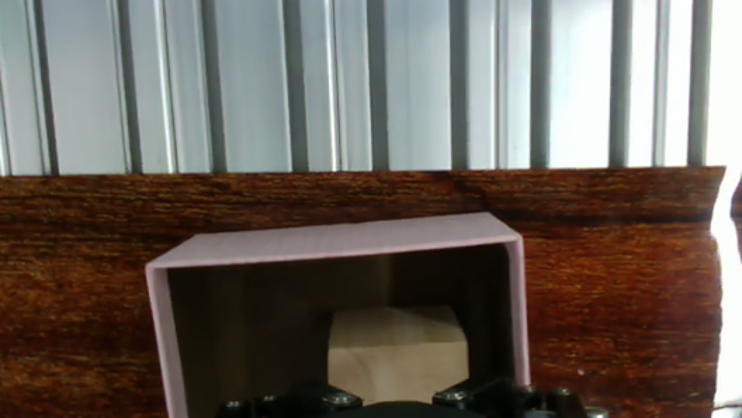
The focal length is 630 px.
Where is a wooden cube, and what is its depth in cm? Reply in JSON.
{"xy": [398, 348], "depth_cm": 26.5}
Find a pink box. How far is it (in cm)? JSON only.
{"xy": [250, 287], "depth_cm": 32.0}
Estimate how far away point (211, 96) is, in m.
0.309
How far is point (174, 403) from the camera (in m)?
0.256
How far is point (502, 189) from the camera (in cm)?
32.2
